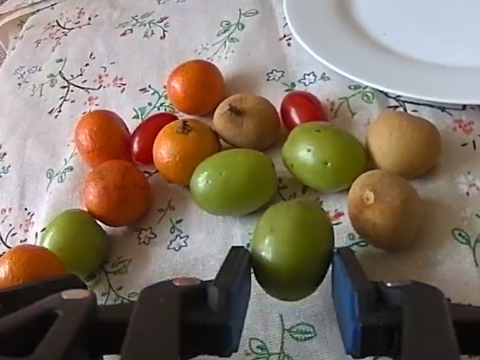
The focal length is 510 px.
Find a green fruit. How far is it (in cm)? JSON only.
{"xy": [292, 248], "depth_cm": 14.0}
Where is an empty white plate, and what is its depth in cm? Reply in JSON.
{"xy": [463, 6], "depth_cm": 26.8}
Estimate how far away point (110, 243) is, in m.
0.225
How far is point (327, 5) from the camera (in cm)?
28.3
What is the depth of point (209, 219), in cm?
21.9
